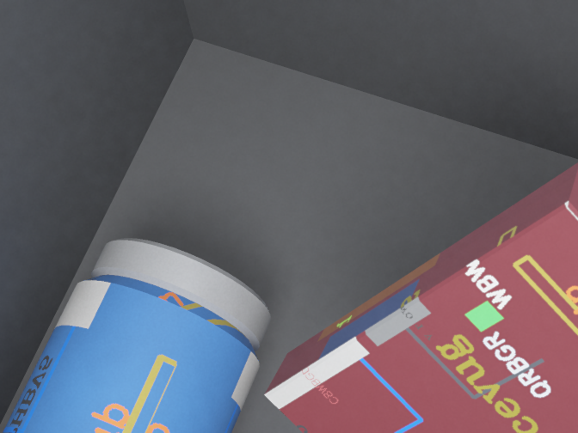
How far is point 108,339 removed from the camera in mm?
395

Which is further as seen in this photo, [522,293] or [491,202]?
[491,202]

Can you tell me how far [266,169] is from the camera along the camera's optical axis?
49.8cm

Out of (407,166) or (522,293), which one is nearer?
(522,293)

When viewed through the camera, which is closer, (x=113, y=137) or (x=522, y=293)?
(x=522, y=293)

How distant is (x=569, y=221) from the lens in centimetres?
26.4

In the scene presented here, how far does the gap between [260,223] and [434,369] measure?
0.198 metres

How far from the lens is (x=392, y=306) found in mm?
300

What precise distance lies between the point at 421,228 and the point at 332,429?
0.570 ft

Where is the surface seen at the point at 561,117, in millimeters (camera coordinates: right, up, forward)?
(107, 39, 466)

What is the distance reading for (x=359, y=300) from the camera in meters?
0.472

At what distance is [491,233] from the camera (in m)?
0.286

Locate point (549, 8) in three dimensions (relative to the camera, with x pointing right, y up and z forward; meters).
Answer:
(0.089, 0.072, 0.405)

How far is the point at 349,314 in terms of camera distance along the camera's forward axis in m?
0.323

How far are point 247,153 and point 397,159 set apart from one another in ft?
0.209

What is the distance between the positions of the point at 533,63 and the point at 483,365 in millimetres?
179

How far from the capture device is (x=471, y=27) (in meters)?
0.434
